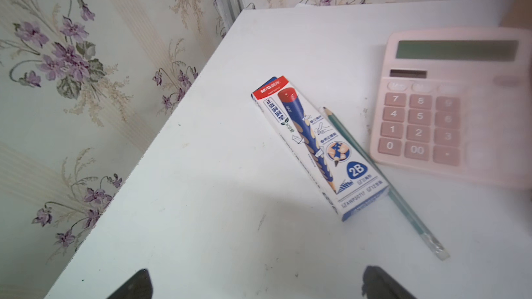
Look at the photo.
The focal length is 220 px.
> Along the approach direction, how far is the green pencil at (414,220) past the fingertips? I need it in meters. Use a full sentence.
Counting only the direction the gripper points, the green pencil at (414,220) is ahead of the jaw tips by 0.077m.
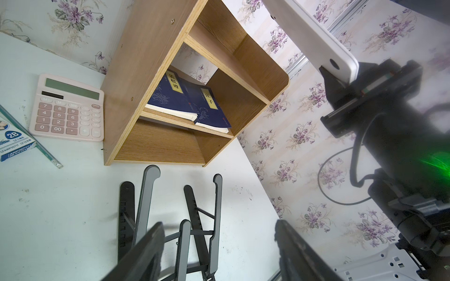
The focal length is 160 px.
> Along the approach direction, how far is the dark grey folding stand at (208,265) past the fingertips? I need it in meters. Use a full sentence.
Counting only the direction the gripper points, the dark grey folding stand at (208,265) is ahead of the jaw tips by 0.133m.
